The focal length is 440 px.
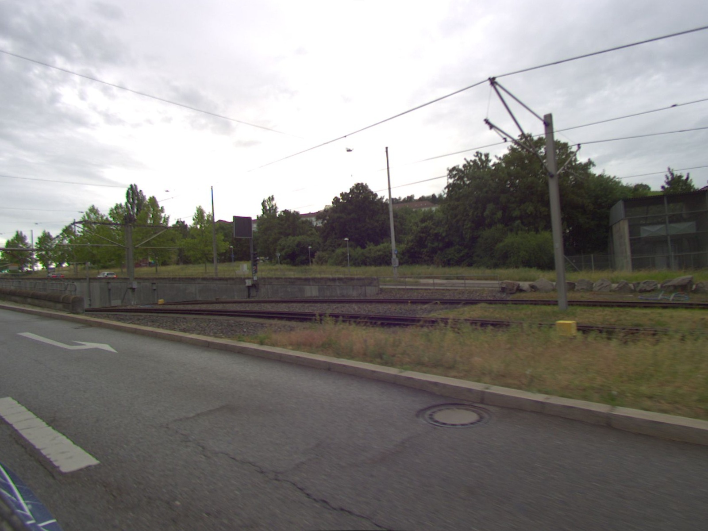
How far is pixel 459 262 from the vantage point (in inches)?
1953

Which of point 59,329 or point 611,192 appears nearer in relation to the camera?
point 59,329

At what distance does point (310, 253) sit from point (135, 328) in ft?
211

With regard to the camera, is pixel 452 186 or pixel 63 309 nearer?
pixel 63 309

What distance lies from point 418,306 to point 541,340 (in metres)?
11.7

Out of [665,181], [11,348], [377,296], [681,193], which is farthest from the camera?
[665,181]

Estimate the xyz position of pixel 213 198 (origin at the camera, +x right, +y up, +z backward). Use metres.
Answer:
(-18.18, 8.42, -57.49)

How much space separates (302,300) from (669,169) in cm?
4362

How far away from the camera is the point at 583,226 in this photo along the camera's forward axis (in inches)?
1900

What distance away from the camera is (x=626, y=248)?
39.1 meters

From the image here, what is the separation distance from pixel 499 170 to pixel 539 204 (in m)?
5.73

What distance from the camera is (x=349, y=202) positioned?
67.2 m

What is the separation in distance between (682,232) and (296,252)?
173 feet

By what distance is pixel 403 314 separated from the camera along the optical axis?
1618cm

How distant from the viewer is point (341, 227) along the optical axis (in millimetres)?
67014

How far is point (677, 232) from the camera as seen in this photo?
37599 millimetres

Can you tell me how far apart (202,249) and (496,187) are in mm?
40577

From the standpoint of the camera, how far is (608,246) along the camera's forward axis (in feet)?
158

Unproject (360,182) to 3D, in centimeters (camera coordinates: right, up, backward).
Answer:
(102, 1251, -6823)

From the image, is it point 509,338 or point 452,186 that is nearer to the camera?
point 509,338

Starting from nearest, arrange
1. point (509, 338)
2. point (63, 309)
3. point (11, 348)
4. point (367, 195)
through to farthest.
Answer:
1. point (509, 338)
2. point (11, 348)
3. point (63, 309)
4. point (367, 195)

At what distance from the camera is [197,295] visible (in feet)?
134

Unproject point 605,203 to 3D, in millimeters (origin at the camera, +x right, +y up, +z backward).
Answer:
(27771, 6632, -48226)
